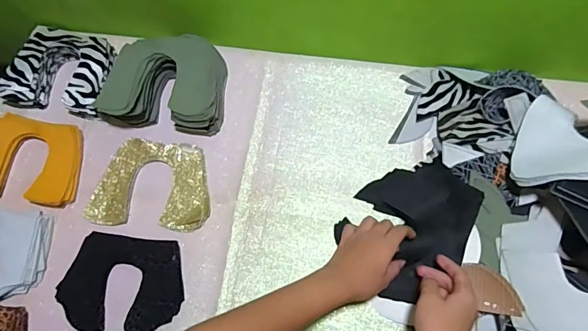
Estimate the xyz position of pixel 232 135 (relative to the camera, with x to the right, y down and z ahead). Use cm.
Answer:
(-9.7, -4.8, 66.0)

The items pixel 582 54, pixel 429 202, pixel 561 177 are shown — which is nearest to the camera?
pixel 561 177

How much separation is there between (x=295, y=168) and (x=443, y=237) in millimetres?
227

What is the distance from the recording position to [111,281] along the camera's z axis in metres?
0.57

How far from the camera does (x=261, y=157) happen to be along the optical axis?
638 millimetres

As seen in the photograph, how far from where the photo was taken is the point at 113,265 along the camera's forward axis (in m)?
0.58

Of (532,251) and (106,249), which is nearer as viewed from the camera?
(532,251)

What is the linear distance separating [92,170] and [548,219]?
64.0 cm

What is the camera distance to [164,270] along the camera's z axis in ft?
1.86

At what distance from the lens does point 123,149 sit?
0.63 metres

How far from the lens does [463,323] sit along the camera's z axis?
44.0 centimetres

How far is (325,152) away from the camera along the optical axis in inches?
25.12

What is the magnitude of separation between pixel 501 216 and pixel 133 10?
0.65m

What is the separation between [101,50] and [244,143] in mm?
277

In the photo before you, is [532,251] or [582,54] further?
[582,54]

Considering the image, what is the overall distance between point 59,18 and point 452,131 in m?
0.72

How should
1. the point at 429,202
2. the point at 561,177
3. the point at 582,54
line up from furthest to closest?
the point at 582,54, the point at 429,202, the point at 561,177

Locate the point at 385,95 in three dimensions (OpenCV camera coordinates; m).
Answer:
(0.145, -0.112, 0.668)

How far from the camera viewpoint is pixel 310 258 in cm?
57.8

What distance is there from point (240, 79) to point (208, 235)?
0.27 meters

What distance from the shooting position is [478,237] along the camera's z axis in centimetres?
54.4

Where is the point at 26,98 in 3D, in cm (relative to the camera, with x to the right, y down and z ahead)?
(-41.2, -10.3, 65.0)

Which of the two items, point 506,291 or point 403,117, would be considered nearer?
point 506,291
